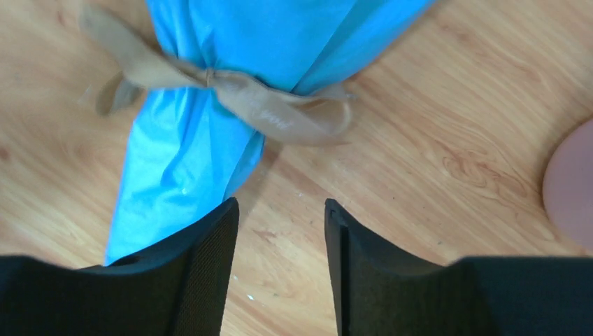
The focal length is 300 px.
Direction to move the gripper sideways, away from the blue paper seen at (301, 43): left.
The vertical direction in the picture that takes the blue paper seen at (301, 43) to the tan ribbon seen at (297, 119) is down.
